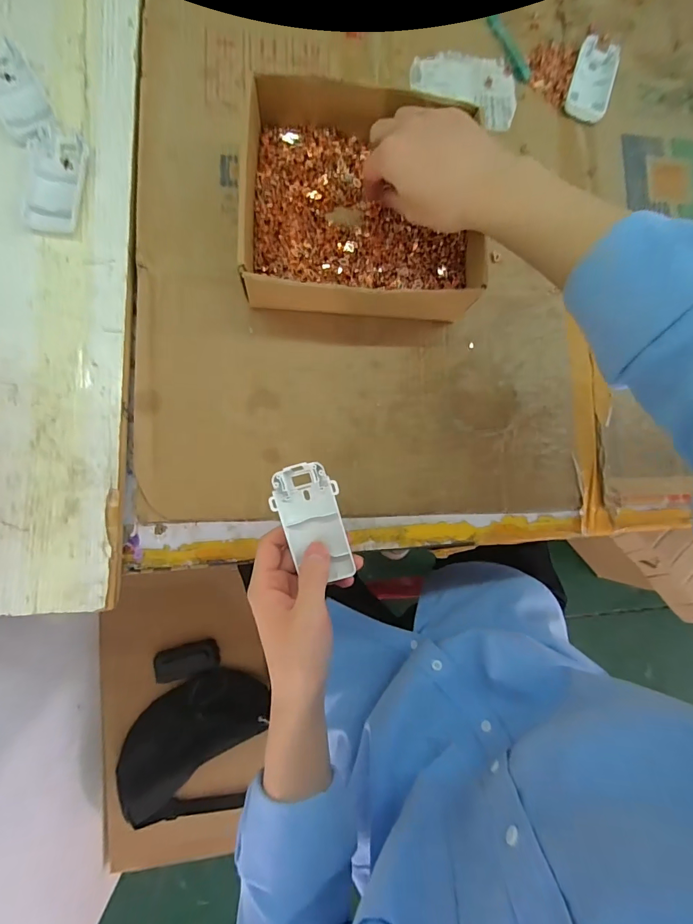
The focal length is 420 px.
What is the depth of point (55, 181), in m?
0.38
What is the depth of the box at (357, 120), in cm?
38.2
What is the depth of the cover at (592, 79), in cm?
45.8
